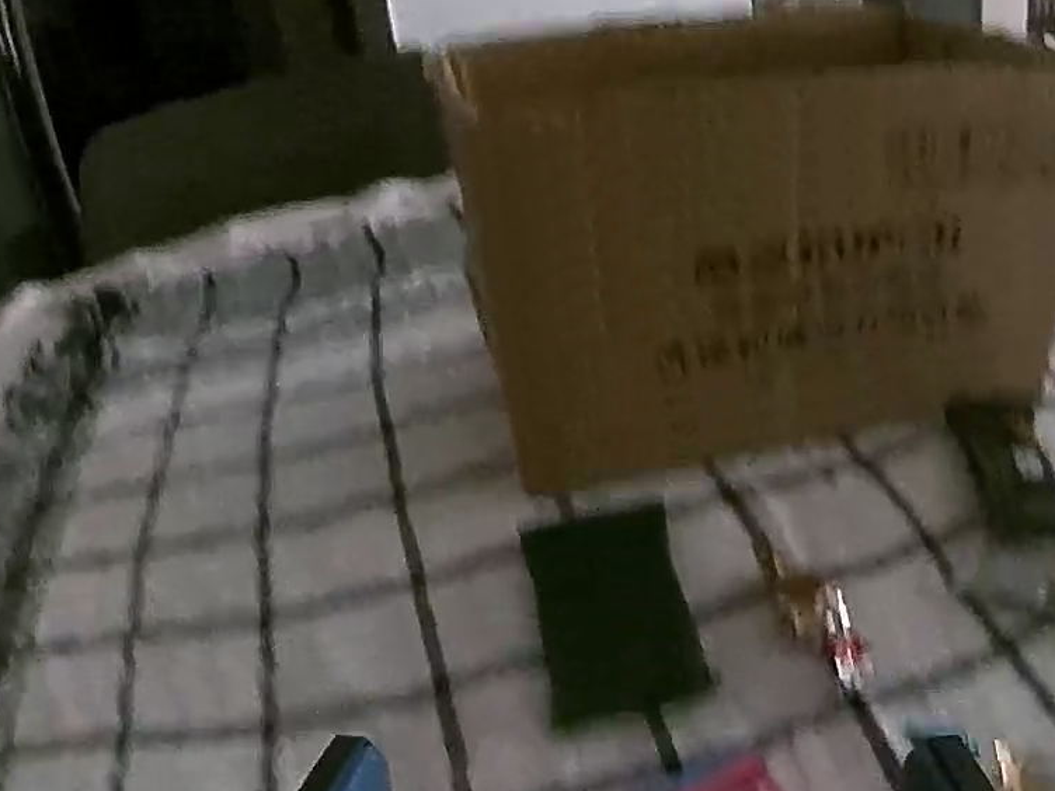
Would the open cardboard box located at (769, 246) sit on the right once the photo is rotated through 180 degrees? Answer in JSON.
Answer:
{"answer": "no"}
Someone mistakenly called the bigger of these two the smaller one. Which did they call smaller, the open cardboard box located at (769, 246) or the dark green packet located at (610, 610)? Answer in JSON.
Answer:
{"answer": "the open cardboard box"}
